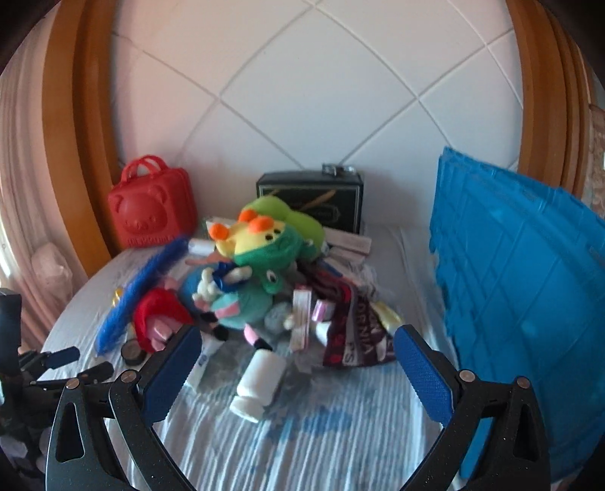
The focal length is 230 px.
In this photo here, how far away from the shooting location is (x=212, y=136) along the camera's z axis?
626 mm

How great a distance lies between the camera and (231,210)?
76.5cm

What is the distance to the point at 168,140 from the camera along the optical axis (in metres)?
0.628

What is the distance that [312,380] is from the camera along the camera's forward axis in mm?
325

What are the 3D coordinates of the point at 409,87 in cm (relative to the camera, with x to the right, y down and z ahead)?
(32.9, -50.5, 49.2)

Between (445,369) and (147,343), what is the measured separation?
0.437m

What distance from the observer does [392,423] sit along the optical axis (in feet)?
0.818

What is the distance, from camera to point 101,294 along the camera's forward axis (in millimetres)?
487

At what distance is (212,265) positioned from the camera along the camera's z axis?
44.5 cm

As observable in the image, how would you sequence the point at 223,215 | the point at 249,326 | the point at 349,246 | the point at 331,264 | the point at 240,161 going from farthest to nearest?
the point at 223,215, the point at 240,161, the point at 349,246, the point at 331,264, the point at 249,326

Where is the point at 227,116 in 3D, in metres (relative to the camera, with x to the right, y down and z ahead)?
(-0.213, -0.427, 0.591)

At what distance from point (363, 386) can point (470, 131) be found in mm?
804

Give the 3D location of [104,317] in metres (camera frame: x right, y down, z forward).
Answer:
(-0.479, 0.147, 0.419)

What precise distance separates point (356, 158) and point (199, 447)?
76.9cm

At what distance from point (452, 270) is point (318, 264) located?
0.275 meters

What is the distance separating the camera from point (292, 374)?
335 millimetres

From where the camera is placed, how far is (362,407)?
0.279 meters

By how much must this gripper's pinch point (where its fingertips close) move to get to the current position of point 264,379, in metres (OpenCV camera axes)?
(-0.046, 0.129, 0.155)

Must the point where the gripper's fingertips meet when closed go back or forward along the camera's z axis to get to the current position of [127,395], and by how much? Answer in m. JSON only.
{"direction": "back", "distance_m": 0.077}

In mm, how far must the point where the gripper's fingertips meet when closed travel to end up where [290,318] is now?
238

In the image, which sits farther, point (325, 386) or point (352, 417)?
point (325, 386)

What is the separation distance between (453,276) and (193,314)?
1.467ft

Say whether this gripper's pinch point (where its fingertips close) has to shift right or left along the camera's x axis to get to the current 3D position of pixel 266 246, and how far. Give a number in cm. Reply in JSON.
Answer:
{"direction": "left", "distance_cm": 5.0}

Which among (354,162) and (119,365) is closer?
(119,365)

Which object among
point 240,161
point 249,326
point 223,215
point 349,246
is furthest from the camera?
point 223,215

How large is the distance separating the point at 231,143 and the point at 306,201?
31.1cm

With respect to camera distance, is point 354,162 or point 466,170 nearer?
point 466,170
